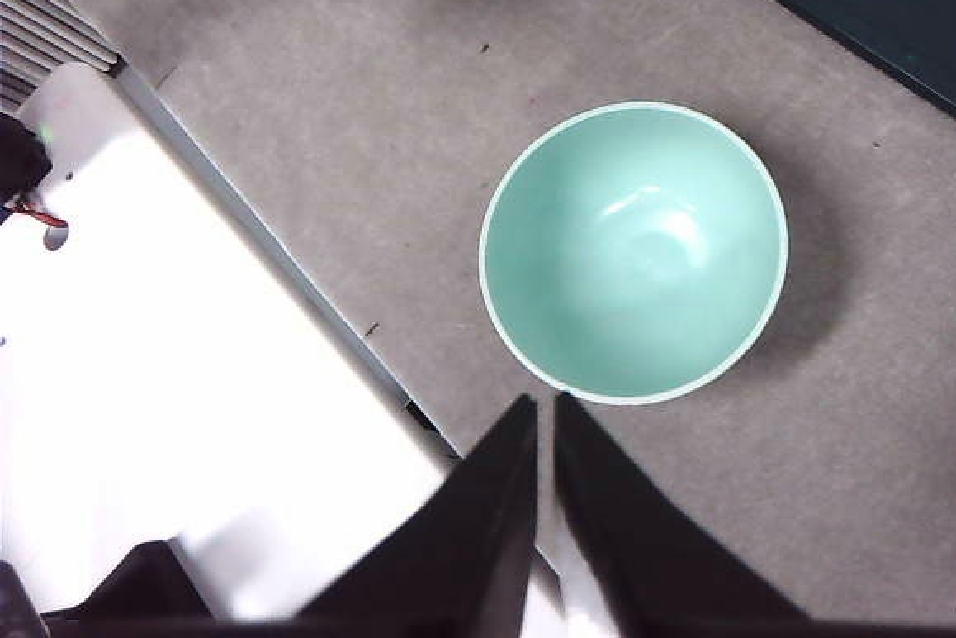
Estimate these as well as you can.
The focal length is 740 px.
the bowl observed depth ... 0.337 m
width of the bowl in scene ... 0.122 m
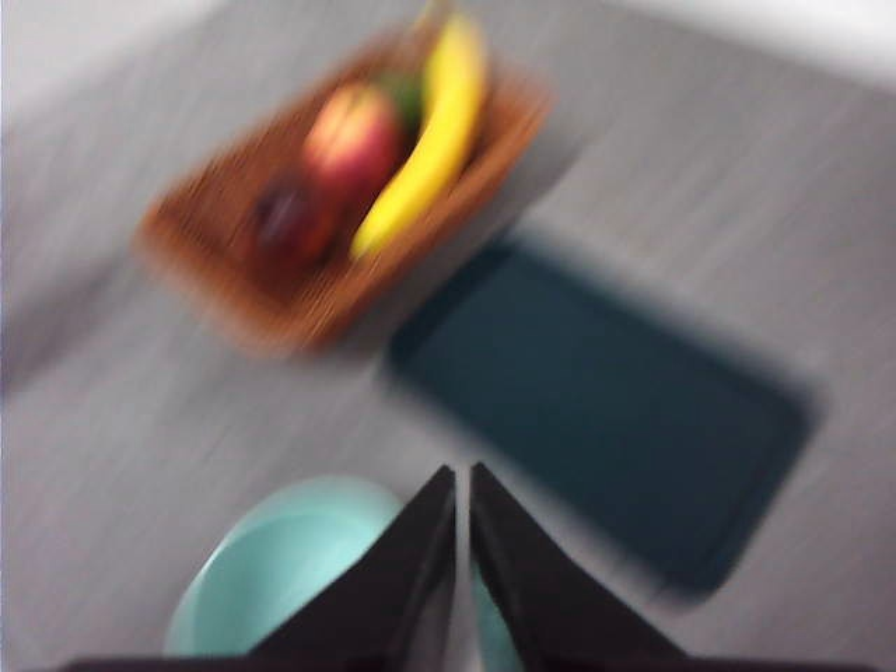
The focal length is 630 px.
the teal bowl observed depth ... 0.361 m
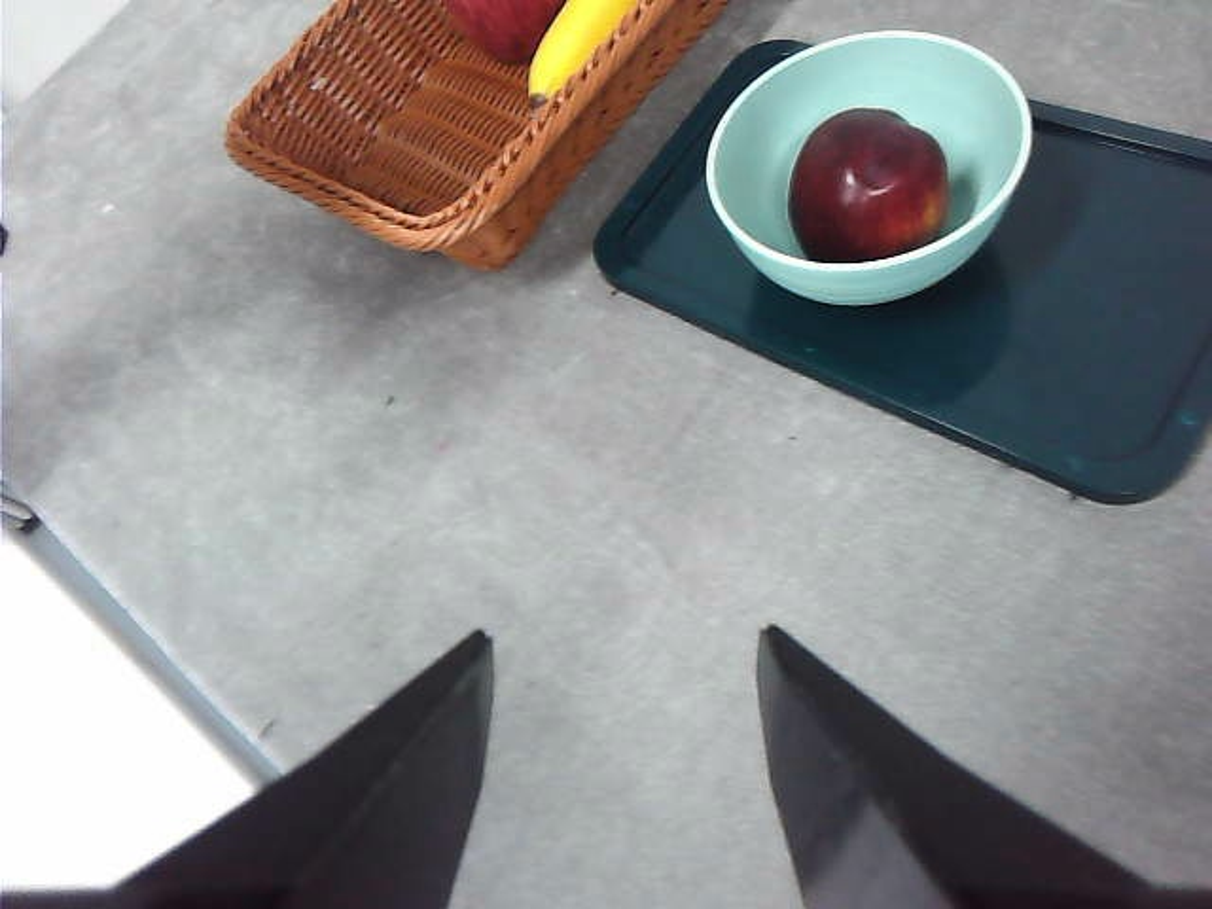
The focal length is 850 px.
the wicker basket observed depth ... 0.489 m
